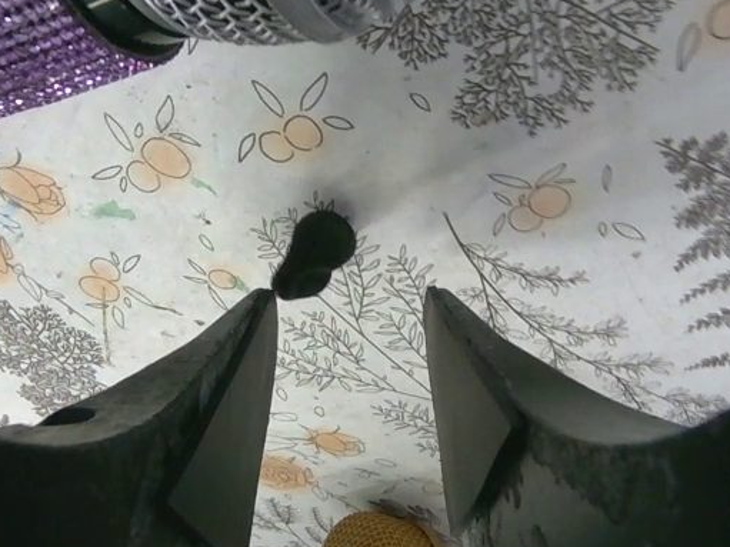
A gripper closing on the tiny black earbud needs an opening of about 1.3 cm.
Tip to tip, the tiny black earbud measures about 2.4 cm.
